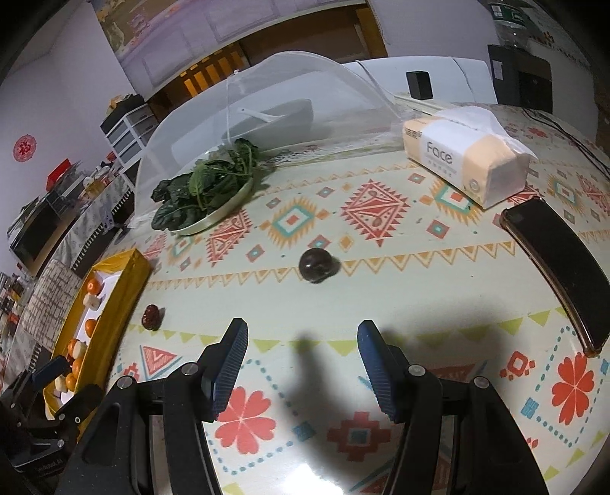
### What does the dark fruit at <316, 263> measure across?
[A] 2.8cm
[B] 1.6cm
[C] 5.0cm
A

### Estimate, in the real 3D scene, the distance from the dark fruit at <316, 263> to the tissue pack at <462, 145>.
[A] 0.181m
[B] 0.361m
A

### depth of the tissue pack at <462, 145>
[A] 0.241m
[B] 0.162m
B

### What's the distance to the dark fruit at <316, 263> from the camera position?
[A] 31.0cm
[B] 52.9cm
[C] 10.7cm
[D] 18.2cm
D

